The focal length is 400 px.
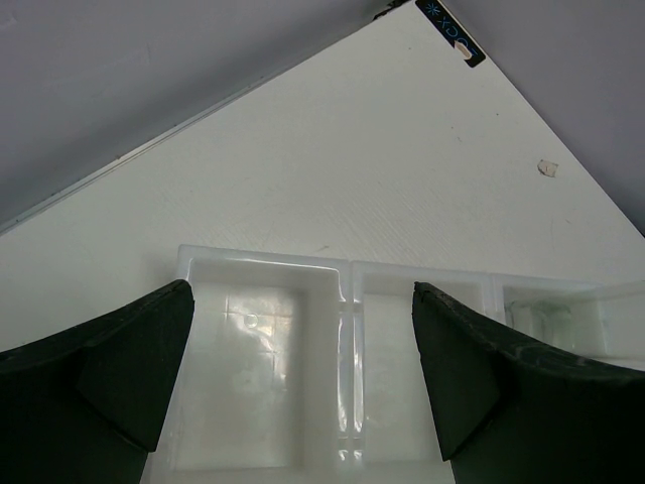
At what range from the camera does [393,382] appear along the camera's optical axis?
35.1cm

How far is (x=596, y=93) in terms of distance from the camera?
0.452m

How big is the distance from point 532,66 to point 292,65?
296mm

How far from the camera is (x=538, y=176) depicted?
0.470 metres

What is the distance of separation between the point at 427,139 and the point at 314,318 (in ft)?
0.820

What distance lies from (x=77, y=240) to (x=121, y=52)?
14.8cm

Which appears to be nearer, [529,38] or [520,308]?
[520,308]

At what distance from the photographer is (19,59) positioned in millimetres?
237

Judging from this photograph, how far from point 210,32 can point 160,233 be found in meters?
0.178

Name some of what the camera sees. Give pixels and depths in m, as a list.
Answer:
- rack [348,274]: 0.285 m

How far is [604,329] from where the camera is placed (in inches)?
12.90

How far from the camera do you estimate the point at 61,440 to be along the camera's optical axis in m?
0.074

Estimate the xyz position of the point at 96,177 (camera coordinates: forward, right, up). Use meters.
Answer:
(0.336, -0.187, 0.058)

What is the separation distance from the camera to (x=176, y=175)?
351mm

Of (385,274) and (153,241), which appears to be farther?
(153,241)

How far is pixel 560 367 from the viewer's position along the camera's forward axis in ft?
0.225

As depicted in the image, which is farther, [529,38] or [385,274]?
[529,38]

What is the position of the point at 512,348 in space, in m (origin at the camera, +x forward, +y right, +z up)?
(0.083, 0.042, -0.022)
